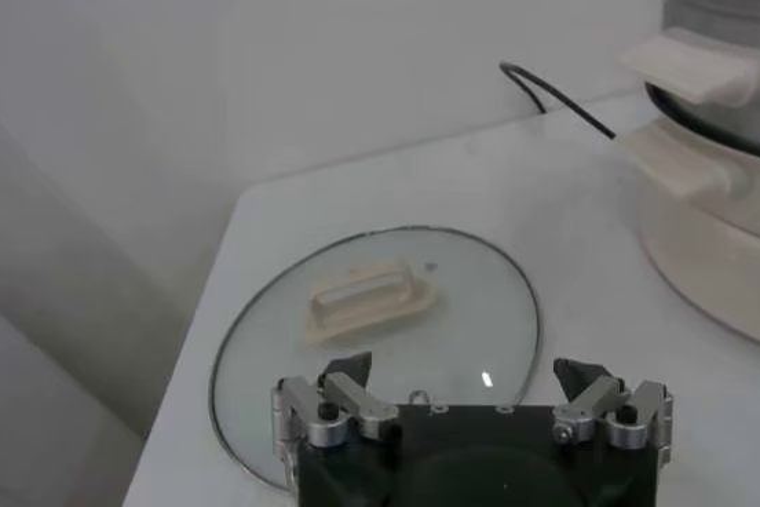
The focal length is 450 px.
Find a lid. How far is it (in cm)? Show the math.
Position in the image: (412, 295)
Opposite edges: (210, 402), (529, 284)
Apparent size = √((529 - 210)² + (402 - 284)²) = 340 px
Physical size ≈ 28.2 cm
Distance from the camera = focal length · physical size / apparent size = 450 · 28.2 / 340 = 37.3 cm
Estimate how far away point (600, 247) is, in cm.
43.0
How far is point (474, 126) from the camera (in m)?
0.668
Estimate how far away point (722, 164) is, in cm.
26.3
